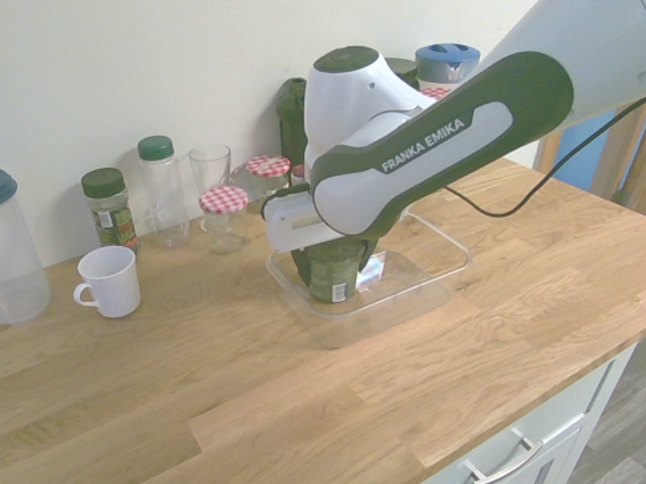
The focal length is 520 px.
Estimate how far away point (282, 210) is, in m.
0.656
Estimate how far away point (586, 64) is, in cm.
33.6
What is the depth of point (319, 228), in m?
0.694
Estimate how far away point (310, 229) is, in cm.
69.0
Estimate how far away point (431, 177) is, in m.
0.425
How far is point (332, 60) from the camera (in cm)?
54.2
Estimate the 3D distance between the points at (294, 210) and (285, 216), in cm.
1.4
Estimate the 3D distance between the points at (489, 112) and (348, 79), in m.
0.188
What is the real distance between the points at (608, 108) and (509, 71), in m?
0.076
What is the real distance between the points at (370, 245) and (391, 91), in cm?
27.8
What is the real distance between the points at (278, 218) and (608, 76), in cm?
38.7
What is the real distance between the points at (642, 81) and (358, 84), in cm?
25.0
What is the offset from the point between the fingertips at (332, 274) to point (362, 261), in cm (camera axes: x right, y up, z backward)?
4.1, 2.0, 2.2
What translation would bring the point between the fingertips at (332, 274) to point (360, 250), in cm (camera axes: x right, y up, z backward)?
3.7, 3.6, 3.0
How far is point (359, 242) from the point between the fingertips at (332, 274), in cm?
6.8
